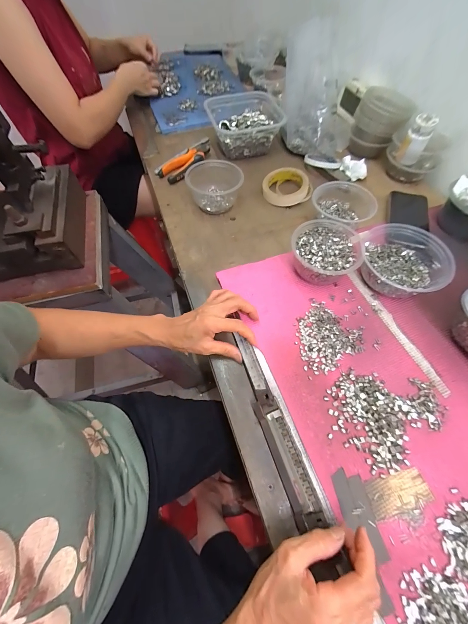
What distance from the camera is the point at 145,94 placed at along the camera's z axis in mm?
722

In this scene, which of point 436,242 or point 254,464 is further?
point 436,242

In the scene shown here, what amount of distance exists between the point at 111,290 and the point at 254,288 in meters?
0.345

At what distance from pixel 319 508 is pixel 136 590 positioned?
34.6 centimetres

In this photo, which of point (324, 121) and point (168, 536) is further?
point (324, 121)

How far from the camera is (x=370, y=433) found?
325 millimetres

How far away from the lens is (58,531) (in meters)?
0.215

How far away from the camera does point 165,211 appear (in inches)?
21.42

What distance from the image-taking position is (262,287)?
1.435 feet

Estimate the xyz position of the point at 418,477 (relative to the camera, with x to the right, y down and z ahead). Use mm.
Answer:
(224, 201, 305)

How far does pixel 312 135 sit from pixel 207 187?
0.307m

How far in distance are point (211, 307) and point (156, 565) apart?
438 mm

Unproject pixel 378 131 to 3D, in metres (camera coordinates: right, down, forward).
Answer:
(0.335, -0.416, 0.581)

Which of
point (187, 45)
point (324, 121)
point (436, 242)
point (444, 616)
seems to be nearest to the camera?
point (444, 616)

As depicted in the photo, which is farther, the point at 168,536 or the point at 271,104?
the point at 271,104

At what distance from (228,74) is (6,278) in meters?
0.892

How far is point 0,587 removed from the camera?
16.7 centimetres

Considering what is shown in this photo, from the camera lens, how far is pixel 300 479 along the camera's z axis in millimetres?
297

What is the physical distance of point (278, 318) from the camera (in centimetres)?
40.9

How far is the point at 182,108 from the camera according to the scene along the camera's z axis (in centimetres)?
71.7

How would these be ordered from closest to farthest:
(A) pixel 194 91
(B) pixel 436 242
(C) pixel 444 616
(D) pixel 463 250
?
1. (C) pixel 444 616
2. (B) pixel 436 242
3. (D) pixel 463 250
4. (A) pixel 194 91

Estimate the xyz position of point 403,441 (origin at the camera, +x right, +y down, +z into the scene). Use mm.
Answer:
(216, 165, 320)

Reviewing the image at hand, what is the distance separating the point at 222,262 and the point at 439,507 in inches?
17.66
